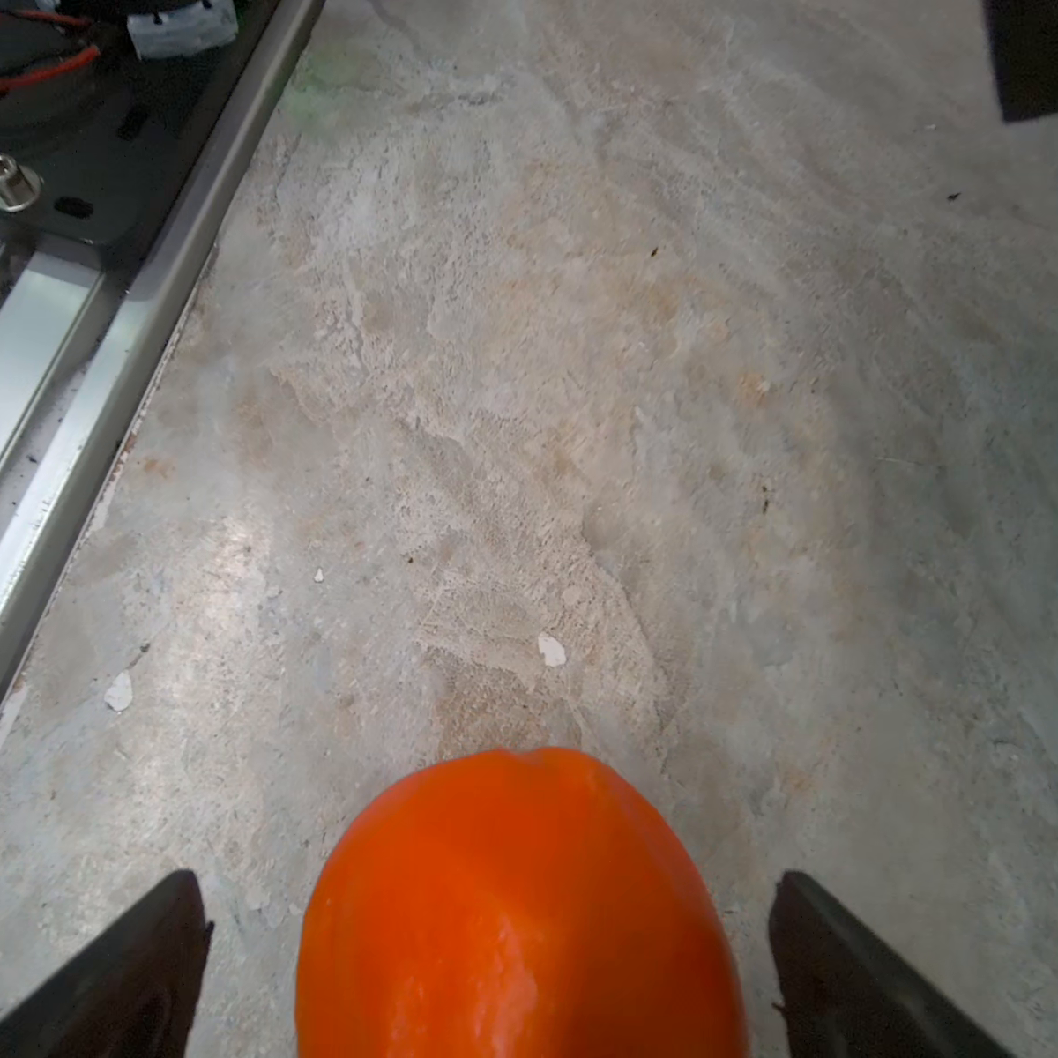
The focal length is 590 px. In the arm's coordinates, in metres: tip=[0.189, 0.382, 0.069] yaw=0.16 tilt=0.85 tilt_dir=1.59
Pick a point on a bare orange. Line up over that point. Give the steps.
Bare orange: at (517, 935)
Spot straight below the gripper: (480, 900)
Gap right in the picture: about 0.002 m
Gap up in the picture: about -0.001 m
Picture right, in the arm's axes = (cos(yaw), sin(yaw)) = (cos(0.16), sin(0.16)) = (0.987, 0.159)
Picture up, in the arm's axes = (-sin(yaw), cos(yaw)) = (-0.159, 0.987)
Move = gap right * picture right + gap up * picture up = 0.002 * (0.987, 0.159) + (-0.001) * (-0.159, 0.987) = (0.002, -0.001) m
Target = tip + move = (0.189, 0.382) + (0.002, -0.001) = (0.191, 0.381) m
Length of the move = sqrt(0.002^2 + (-0.001)^2) = 0.002 m
Already lined up (within 0.02 m)? 0.002 < 0.02, so yes
